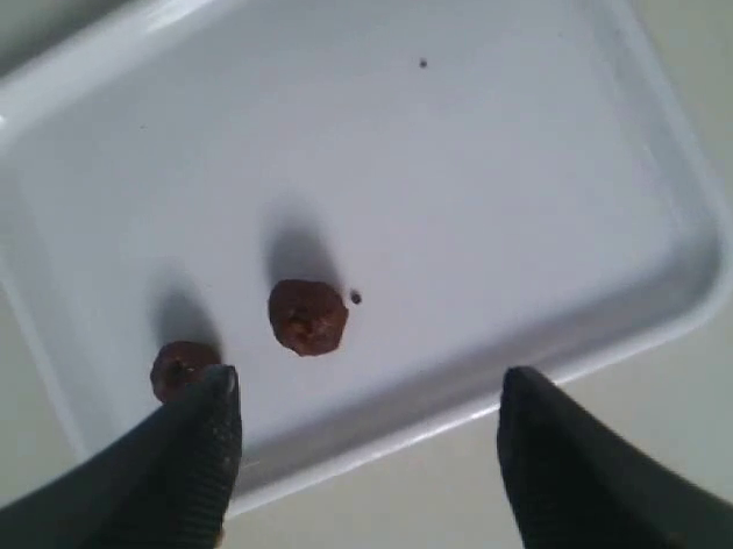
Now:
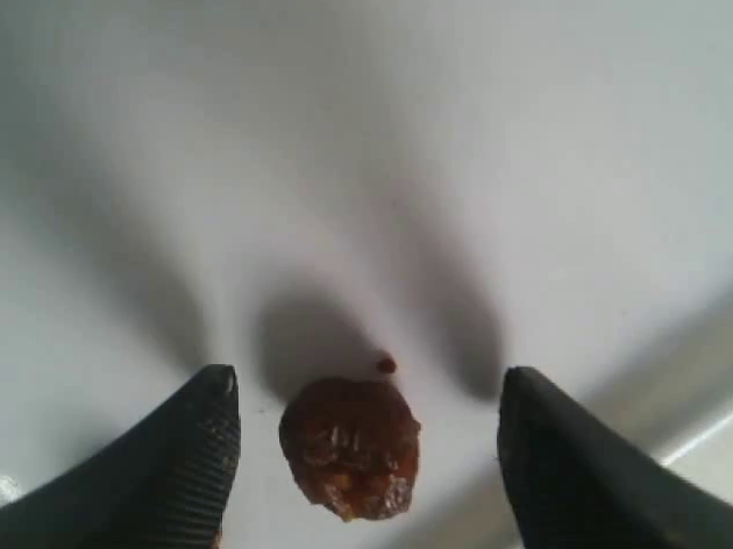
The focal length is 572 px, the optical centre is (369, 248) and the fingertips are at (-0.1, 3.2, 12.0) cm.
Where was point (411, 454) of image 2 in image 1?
[337, 311]
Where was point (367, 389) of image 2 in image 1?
[318, 284]
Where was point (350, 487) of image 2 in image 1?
[303, 332]
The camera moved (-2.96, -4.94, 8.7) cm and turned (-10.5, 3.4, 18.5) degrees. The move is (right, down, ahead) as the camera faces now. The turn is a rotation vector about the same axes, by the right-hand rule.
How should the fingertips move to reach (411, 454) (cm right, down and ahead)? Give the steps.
In image 1: (337, 311)
Lens distortion: small
With the camera's turn undone = (337, 311) rotated by (10.5, -3.4, -18.5) degrees = (308, 220)
Parallax in y = 220 − 454 = -234 px
Pixels from centre = 220 − 248 = -28 px
Depth = (focal length × move down − pixels from centre × move ahead) / parallax = (572 × (-4.94) − (-28) × 8.7) / (-234) = (-2825.68 − (-243.6)) / (-234) = -2582.08 / (-234) = 11.0 cm
Right of the camera = (x − centre x) × depth / focal length = (411 − 369) × 11.0 / 572 = 0.8 cm
Down from the camera = (y − centre y) × depth / focal length = (454 − 248) × 11.0 / 572 = 4.0 cm
Offset = (right, down, depth) − fingertips = (0.8, 4.0, 11.0) − (-0.1, 3.2, 12.0) = (0.9, 0.8, -1.0) cm
Would the fingertips close on that exact spot? yes
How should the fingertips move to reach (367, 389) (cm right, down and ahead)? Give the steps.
In image 1: (318, 284)
Lens distortion: small
With the camera's turn undone = (318, 284) rotated by (10.5, -3.4, -18.5) degrees = (281, 201)
Parallax in y = 201 − 389 = -188 px
Pixels from centre = 201 − 248 = -47 px
Depth = (focal length × move down − pixels from centre × move ahead) / parallax = (572 × (-4.94) − (-47) × 8.7) / (-188) = (-2825.68 − (-408.9)) / (-188) = -2416.78 / (-188) = 12.9 cm
Right of the camera = (x − centre x) × depth / focal length = (367 − 369) × 12.9 / 572 = 0.0 cm
Down from the camera = (y − centre y) × depth / focal length = (389 − 248) × 12.9 / 572 = 3.2 cm
Offset = (right, down, depth) − fingertips = (0.0, 3.2, 12.9) − (-0.1, 3.2, 12.0) = (0.1, 0.0, 0.9) cm
Would the fingertips close on that exact spot? maybe
